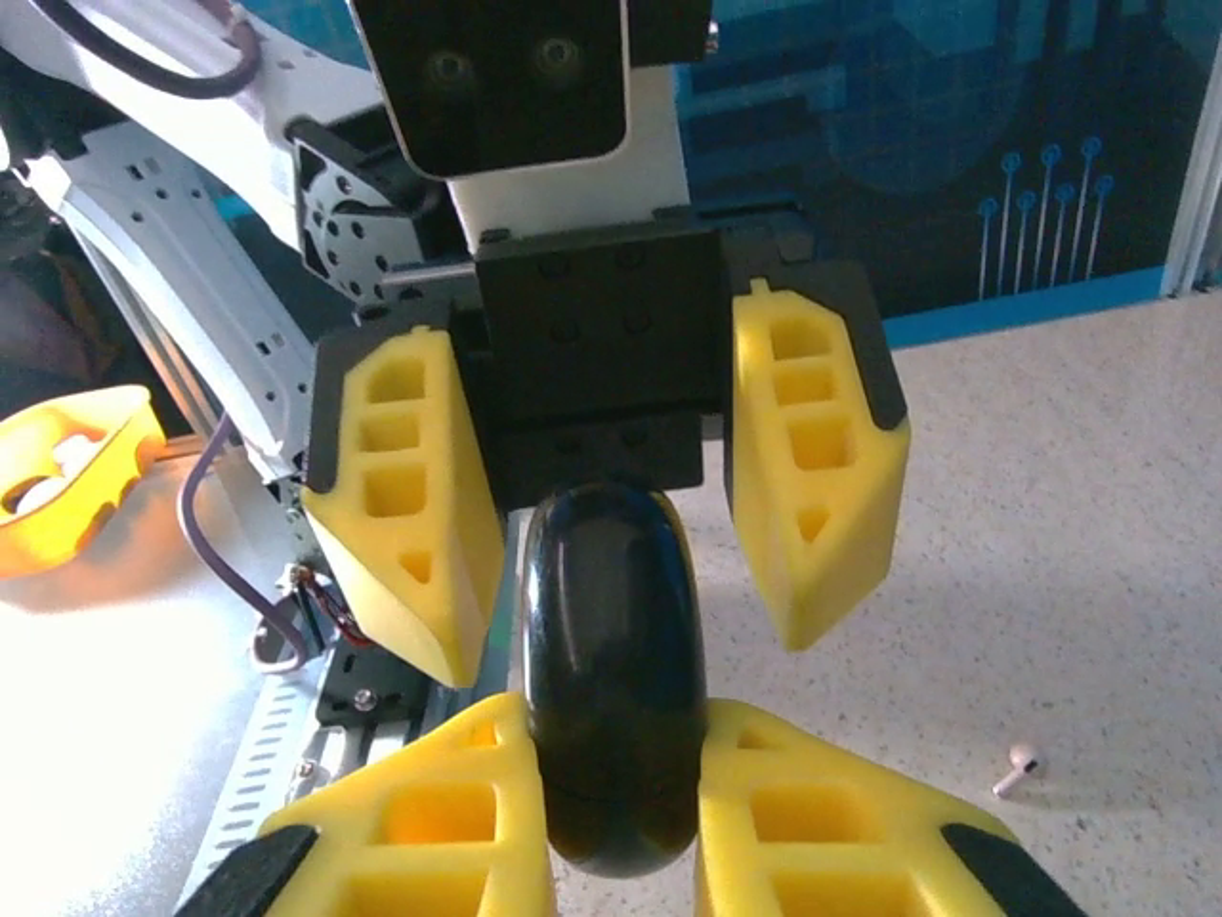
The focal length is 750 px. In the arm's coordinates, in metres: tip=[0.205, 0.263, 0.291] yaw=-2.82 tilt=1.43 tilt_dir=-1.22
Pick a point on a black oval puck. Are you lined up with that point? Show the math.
Black oval puck: at (608, 650)
Spot straight below the gripper: (624, 744)
Error right in the picture ≈ 0.002 m
Error up in the picture ≈ -0.005 m (as if seen from straight overhead; perspective puts the point's pixel above the landing spot)
Picture right, in the arm's axes = (cos(yaw), sin(yaw)) = (cos(-2.82), sin(-2.82)) = (-0.949, -0.316)
Picture up, in the arm's axes = (-sin(yaw), cos(yaw)) = (0.316, -0.949)
Move = error right × picture right + error up × picture up = 0.002 × (-0.949, -0.316) + (-0.005) × (0.316, -0.949) = (-0.003, 0.004) m
Target = tip + move = (0.205, 0.263) + (-0.003, 0.004) = (0.202, 0.267) m
Distance to move = √((-0.003)² + 0.004²) = 0.005 m
Lined up (within 0.02 m)? 0.005 < 0.02, so yes
